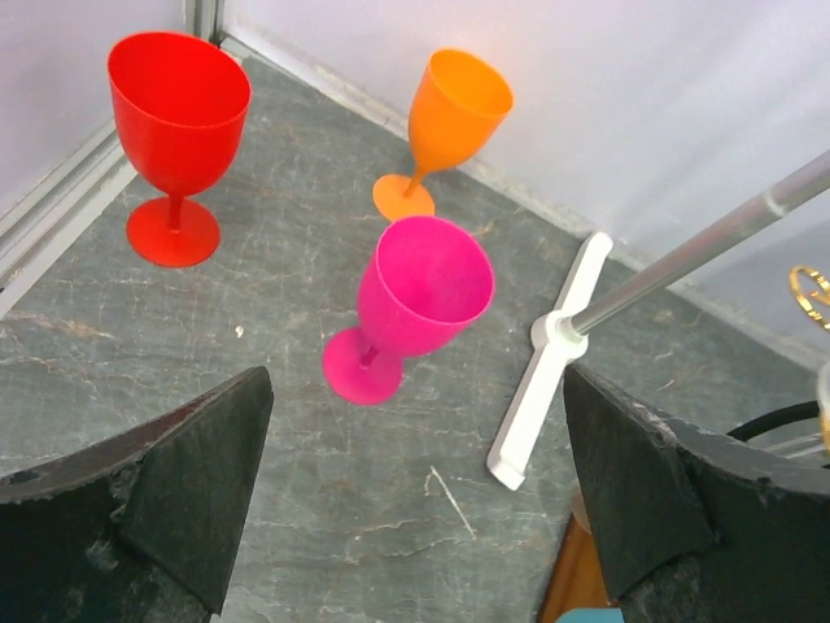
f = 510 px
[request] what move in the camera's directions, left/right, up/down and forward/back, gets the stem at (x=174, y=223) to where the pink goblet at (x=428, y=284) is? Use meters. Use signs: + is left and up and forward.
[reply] (-0.217, -0.054, -0.034)
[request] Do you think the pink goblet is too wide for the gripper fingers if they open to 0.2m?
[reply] No
